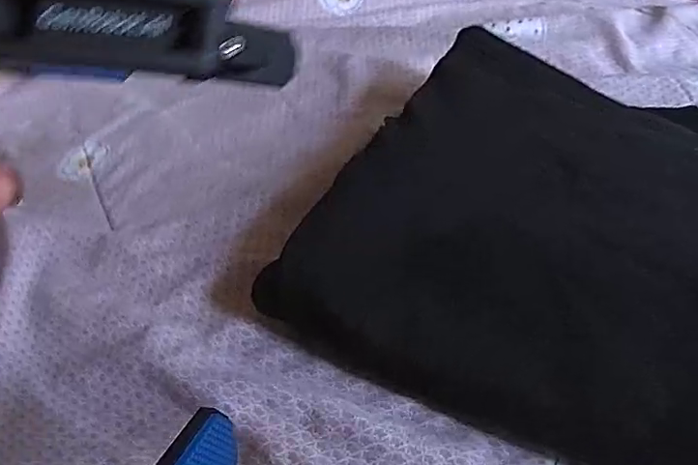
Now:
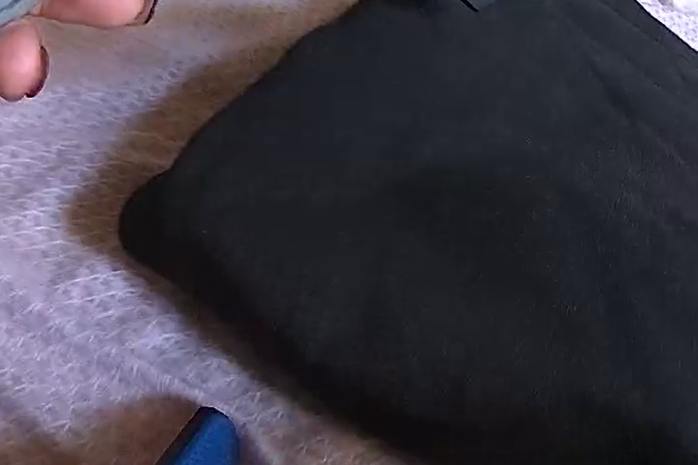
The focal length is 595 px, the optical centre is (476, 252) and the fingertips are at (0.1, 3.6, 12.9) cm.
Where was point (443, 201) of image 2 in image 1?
[440, 257]
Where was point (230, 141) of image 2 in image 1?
[313, 238]
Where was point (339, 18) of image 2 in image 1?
[368, 143]
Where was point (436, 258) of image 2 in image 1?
[441, 290]
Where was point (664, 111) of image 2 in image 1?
[601, 164]
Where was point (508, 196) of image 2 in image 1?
[484, 244]
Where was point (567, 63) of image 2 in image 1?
[523, 143]
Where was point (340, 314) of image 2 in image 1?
[390, 325]
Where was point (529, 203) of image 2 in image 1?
[497, 246]
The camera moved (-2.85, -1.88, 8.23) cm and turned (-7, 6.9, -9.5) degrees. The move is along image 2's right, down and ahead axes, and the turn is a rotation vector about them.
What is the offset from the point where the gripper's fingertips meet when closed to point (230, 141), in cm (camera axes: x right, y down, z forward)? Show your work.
In image 1: (313, 238)
Lens distortion: too large to triangulate
Depth by eye ≈ 11.8 cm
Right of the camera ≈ -5.3 cm
Down from the camera ≈ -2.4 cm
From the fingertips = (right, down, depth) − fingertips = (-5.3, -2.4, 11.8) − (0.1, 3.6, 12.9) = (-5.4, -6.0, -1.1) cm
Between the fingers? no
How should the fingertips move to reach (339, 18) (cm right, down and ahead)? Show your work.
In image 1: (368, 143)
Lens distortion: too large to triangulate
Depth by eye ≈ 15.5 cm
Right of the camera ≈ -3.8 cm
Down from the camera ≈ -6.6 cm
From the fingertips = (right, down, depth) − fingertips = (-3.8, -6.6, 15.5) − (0.1, 3.6, 12.9) = (-3.9, -10.2, 2.6) cm
Between the fingers? no
